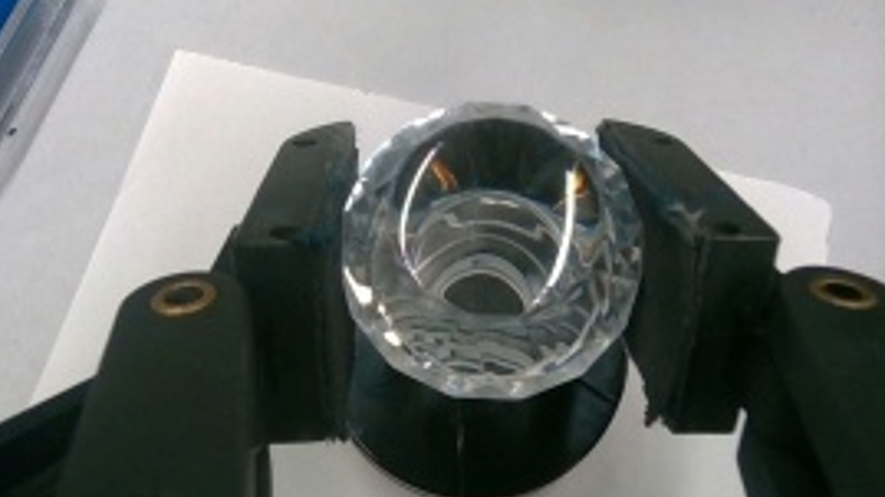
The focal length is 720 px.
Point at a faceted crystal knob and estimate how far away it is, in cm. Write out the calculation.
Pixel: (491, 222)
Edge pixels: (491, 106), (491, 396)
Apparent size = 396 - 106 = 290 px
Physical size: about 3.8 cm
Depth = focal length * physical size / apparent size = 720 * 3.8 / 290 = 9.4 cm
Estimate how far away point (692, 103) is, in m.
0.161
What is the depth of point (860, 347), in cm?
6.9
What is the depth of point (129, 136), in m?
0.157
